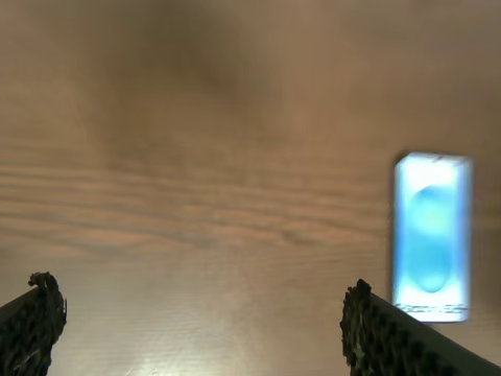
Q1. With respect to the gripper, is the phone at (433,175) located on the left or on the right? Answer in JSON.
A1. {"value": "right"}

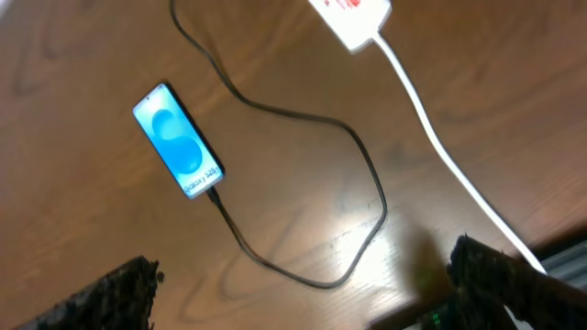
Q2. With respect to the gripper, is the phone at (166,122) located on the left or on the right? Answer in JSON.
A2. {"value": "left"}

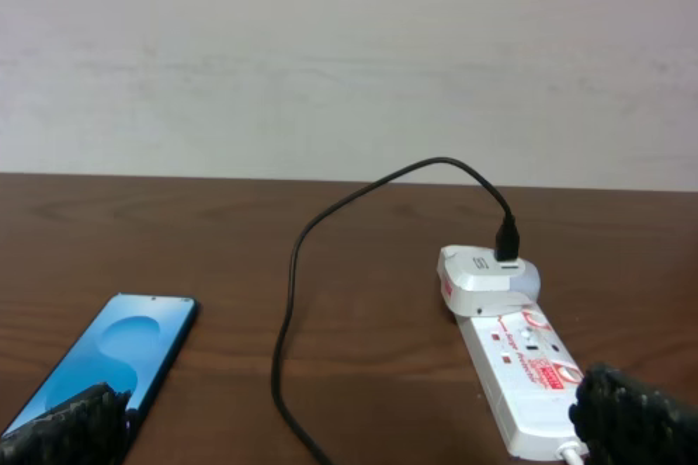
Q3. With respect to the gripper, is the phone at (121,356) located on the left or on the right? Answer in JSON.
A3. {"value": "left"}

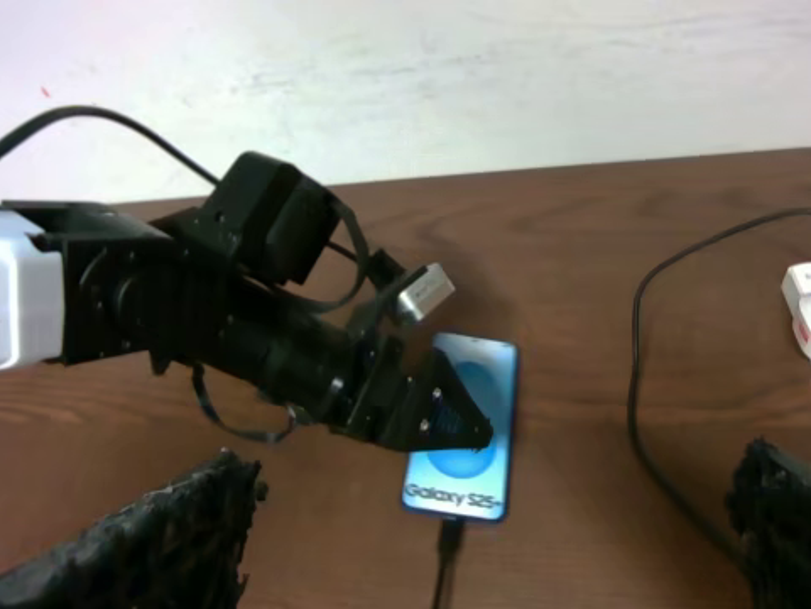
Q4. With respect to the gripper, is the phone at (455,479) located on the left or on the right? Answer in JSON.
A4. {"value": "left"}

